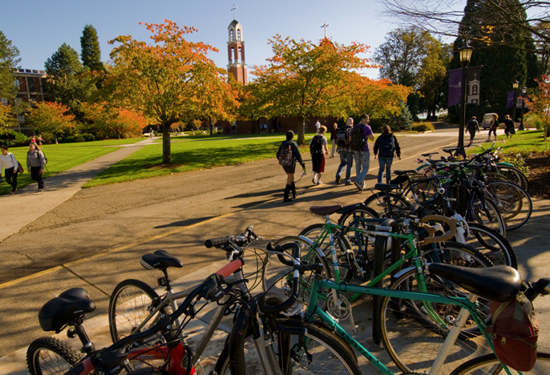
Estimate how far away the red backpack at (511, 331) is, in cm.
163.4
